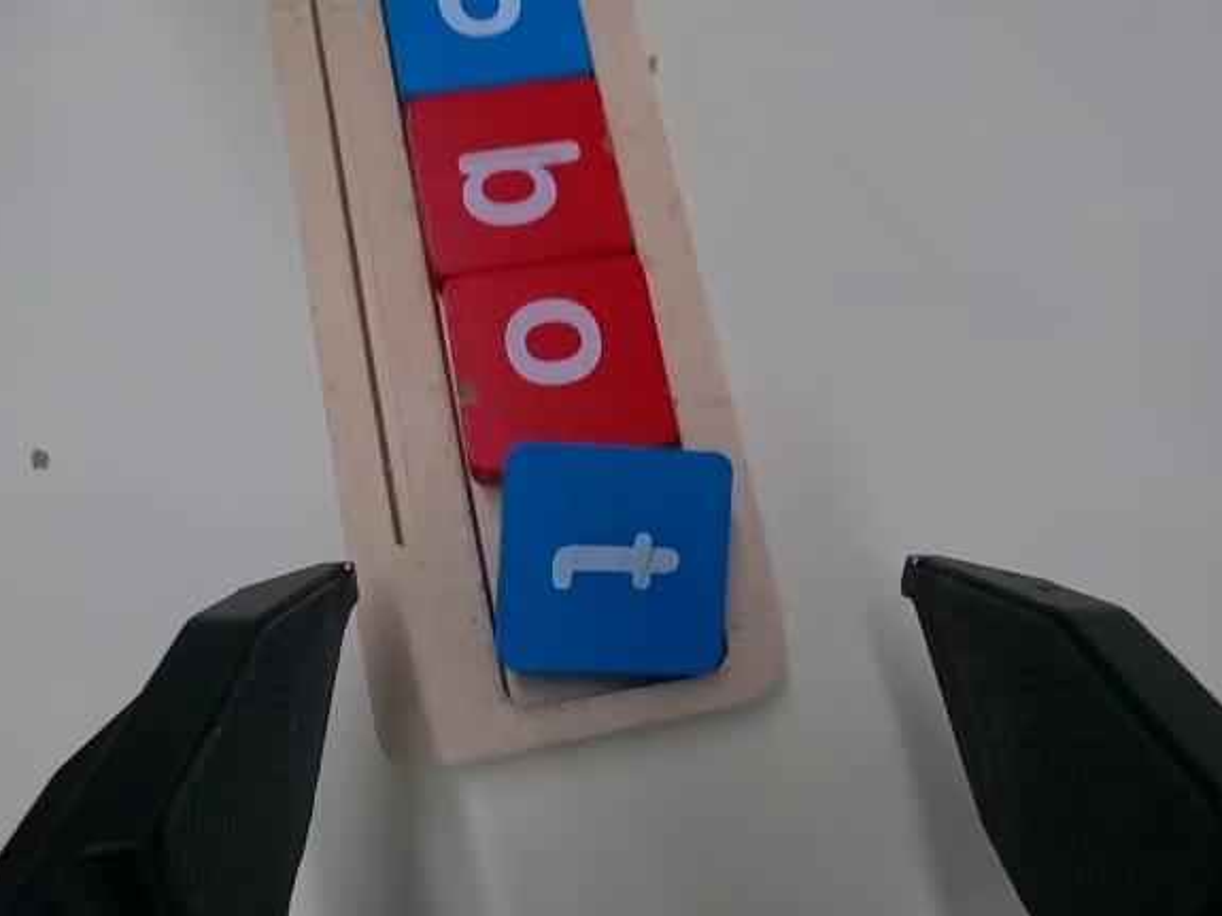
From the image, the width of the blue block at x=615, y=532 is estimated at 0.029 m.
